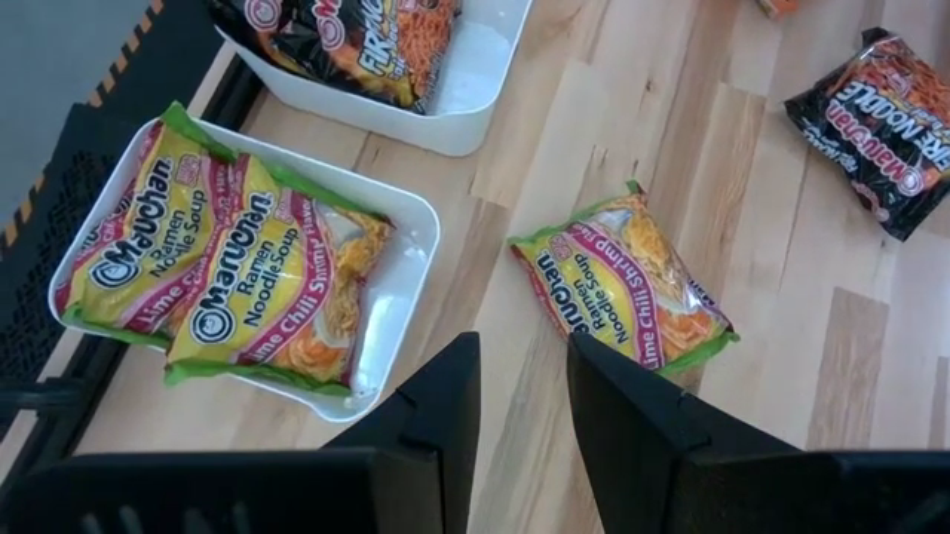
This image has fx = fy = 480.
- Looking down the gripper's axis, how far ahead of the tips is the green packet? Answer in centimeters.
- 21.1 cm
- So is the green packet left of the fingers, or right of them?
- right
